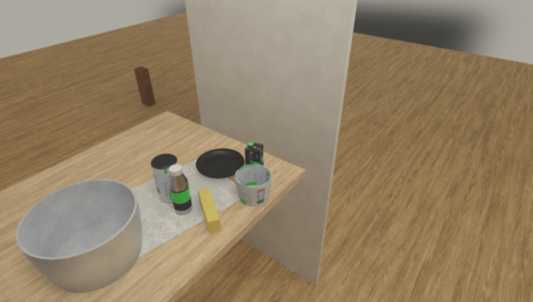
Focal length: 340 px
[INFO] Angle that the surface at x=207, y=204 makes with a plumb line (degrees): 90 deg
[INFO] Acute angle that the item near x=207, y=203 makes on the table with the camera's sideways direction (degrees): 70 deg
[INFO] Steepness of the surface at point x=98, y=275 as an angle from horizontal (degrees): 81 deg
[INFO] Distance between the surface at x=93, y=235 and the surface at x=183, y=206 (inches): 8.5 inches
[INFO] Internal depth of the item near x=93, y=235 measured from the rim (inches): 4.8 inches
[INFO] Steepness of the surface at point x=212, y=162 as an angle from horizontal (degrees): 0 deg
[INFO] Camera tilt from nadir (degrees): 55 deg
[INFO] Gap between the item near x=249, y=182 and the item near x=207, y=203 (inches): 2.7 inches
